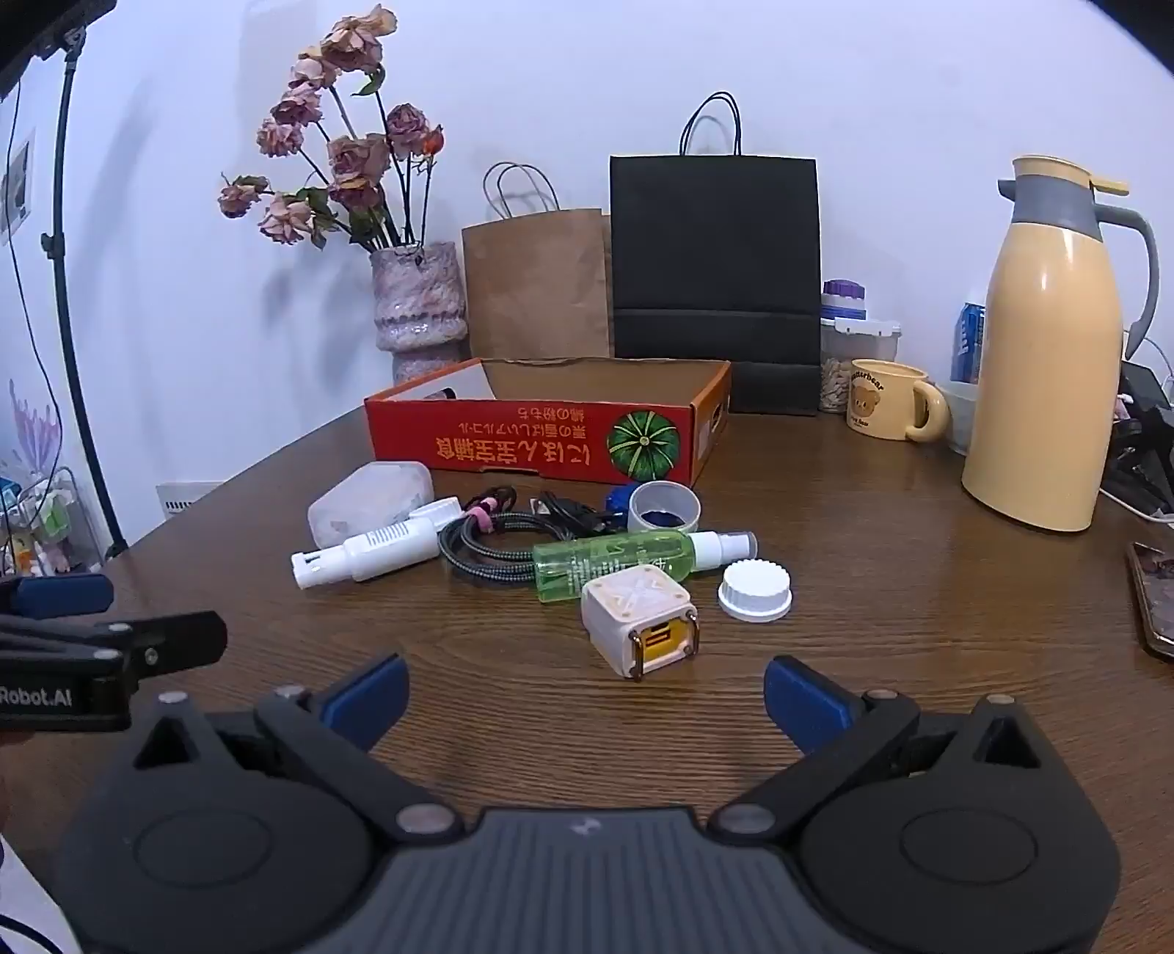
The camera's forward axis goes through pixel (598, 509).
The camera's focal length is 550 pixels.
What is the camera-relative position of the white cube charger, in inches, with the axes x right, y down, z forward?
[0.9, 1.4, 9.4]
